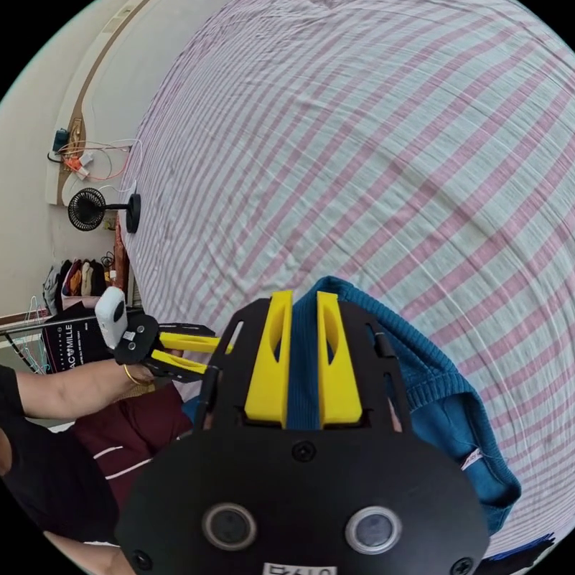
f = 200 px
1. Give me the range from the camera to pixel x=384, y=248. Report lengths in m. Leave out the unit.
0.203
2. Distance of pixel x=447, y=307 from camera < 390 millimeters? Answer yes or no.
yes
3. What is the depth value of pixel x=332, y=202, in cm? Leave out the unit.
23.7
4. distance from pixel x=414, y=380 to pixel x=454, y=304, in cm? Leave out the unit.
8.7
